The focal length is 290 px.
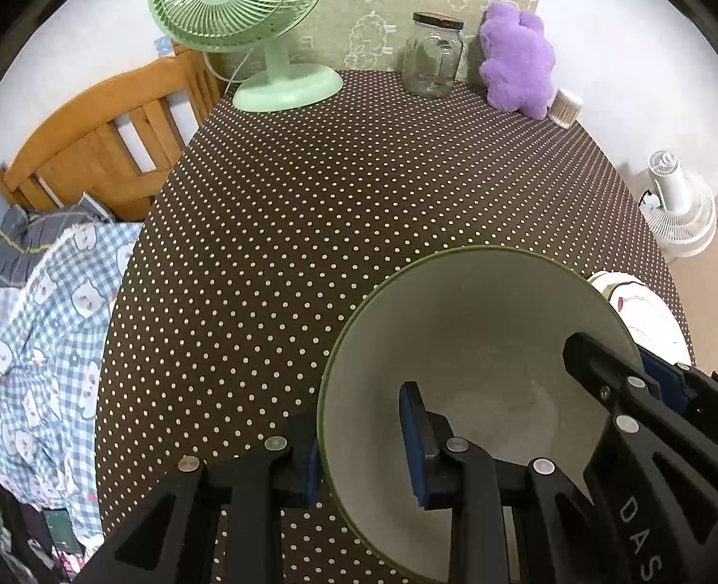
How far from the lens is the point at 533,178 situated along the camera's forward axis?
0.287 m

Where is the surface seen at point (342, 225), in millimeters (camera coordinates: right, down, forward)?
(-14, -55, 239)

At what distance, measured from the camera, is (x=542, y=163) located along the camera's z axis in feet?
1.009

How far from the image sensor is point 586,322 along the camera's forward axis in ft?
0.317

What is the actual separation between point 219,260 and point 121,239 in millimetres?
574

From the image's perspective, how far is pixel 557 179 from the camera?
295 mm

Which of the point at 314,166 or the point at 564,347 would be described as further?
the point at 314,166

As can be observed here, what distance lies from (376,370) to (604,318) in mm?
100

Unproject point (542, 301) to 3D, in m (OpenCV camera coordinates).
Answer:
(0.080, 0.003, 0.110)

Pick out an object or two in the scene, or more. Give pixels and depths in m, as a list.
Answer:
- bowl (482, 342): 0.125 m

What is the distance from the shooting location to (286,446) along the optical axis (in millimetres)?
73

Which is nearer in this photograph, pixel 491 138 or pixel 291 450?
pixel 291 450

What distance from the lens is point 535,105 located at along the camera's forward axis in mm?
343

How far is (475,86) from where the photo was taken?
1.349 ft

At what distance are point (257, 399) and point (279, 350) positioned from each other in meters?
0.037

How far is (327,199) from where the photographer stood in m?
0.252

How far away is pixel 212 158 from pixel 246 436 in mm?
301

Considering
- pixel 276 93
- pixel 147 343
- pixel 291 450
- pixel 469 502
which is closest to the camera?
pixel 469 502
